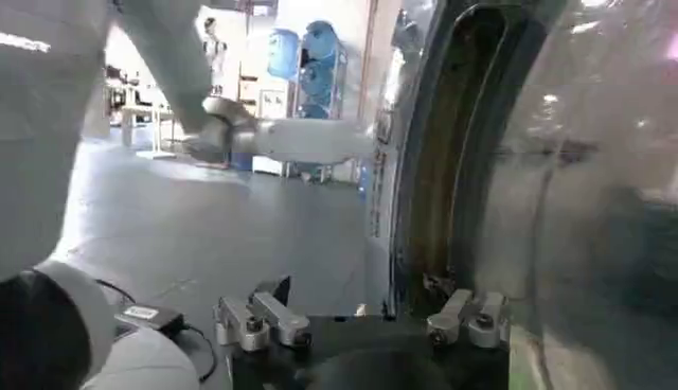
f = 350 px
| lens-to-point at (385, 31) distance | 3.22 m. |
